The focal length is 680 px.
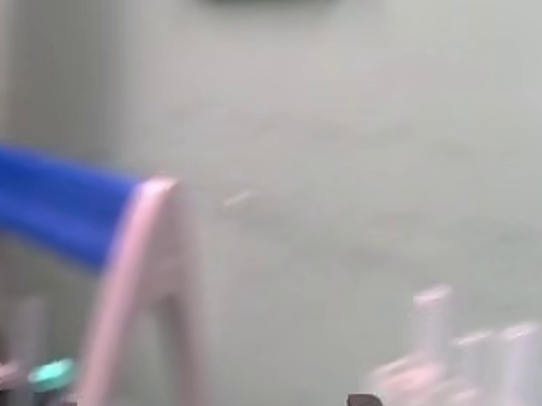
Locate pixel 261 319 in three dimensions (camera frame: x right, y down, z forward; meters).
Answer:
(-0.014, 0.153, 0.897)

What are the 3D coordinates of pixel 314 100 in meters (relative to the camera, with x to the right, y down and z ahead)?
(0.051, -0.124, 0.826)

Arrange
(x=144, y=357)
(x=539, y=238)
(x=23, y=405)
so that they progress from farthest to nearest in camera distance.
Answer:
(x=144, y=357), (x=539, y=238), (x=23, y=405)

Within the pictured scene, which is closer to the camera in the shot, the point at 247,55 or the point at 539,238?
the point at 539,238

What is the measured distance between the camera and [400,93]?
2.479 ft

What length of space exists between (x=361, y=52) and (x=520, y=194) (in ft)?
0.766

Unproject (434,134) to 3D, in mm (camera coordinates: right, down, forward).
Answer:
(168, -72, 732)

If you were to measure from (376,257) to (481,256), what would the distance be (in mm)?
118

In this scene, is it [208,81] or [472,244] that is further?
[208,81]

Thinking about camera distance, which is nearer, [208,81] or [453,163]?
[453,163]

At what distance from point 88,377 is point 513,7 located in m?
0.521

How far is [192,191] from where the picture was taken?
38.13 inches

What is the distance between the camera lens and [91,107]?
1114mm

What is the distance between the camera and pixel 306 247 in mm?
846

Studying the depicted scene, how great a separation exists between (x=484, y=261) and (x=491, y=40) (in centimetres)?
21.8

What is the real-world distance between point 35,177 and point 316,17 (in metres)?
0.428

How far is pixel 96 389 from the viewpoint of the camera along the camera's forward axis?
1.413ft

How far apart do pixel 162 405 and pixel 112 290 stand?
0.639m

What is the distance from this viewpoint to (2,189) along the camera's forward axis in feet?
1.828

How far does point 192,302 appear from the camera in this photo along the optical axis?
485 mm

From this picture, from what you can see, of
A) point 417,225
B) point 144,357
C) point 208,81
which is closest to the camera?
point 417,225

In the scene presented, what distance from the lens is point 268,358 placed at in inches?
35.24

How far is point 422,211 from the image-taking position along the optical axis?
746 millimetres
